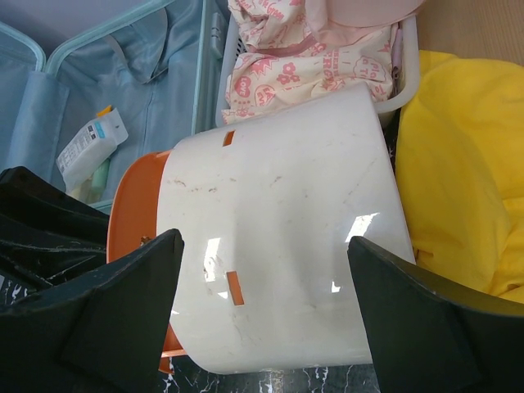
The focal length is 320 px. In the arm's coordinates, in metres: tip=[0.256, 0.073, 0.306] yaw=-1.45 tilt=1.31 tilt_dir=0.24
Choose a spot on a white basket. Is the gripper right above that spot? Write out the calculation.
White basket: pixel (410, 75)
Spot straight below the gripper: (290, 259)
Error right in the image ≈ 0.097 m
Error up in the image ≈ 0.225 m
Image right, in the arm's axes = (cos(yaw), sin(yaw)) = (cos(-1.45), sin(-1.45)) = (0.121, -0.993)
Image up, in the arm's axes = (-sin(yaw), cos(yaw)) = (0.993, 0.121)
Move = error right * image right + error up * image up = 0.097 * (0.121, -0.993) + 0.225 * (0.993, 0.121) = (0.235, -0.069) m
Target = tip + move = (0.256, 0.073) + (0.235, -0.069) = (0.491, 0.004) m
Distance to move = sqrt(0.235^2 + (-0.069)^2) = 0.245 m
Lined up (within 0.02 m)? 0.245 >= 0.02, so no
